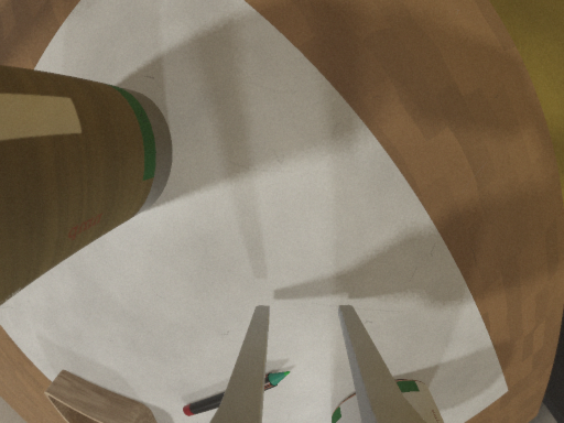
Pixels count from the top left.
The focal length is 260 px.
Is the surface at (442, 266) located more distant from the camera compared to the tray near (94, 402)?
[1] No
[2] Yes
[1]
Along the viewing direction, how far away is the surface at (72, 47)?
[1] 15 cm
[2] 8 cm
[2]
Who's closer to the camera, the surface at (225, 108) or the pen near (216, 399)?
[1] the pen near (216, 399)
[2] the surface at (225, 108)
[2]
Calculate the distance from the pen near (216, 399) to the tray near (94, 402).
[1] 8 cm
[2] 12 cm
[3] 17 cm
[2]
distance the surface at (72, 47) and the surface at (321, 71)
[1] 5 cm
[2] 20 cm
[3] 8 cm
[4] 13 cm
[4]
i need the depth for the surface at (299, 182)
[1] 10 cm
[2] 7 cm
[1]
